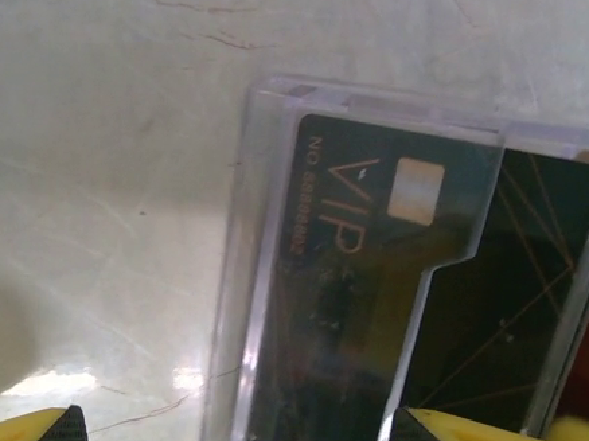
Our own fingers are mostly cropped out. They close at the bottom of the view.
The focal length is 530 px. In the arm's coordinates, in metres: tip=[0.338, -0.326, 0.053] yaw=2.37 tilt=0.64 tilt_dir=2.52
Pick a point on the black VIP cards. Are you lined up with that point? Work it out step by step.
Black VIP cards: at (350, 316)
Spot straight below the gripper: (151, 356)
Error right in the image: about 0.030 m
Error up in the image: about 0.012 m
Image right, in the arm's axes = (cos(yaw), sin(yaw)) = (cos(2.37), sin(2.37)) = (-0.717, 0.697)
Image up, in the arm's axes = (-sin(yaw), cos(yaw)) = (-0.697, -0.717)
Move = error right * image right + error up * image up = 0.030 * (-0.717, 0.697) + 0.012 * (-0.697, -0.717) = (-0.030, 0.012) m
Goal = tip + move = (0.338, -0.326) + (-0.030, 0.012) = (0.308, -0.314) m
Length of the move = sqrt((-0.030)^2 + 0.012^2) = 0.032 m
Lined up (within 0.02 m)? 0.032 >= 0.02, so no
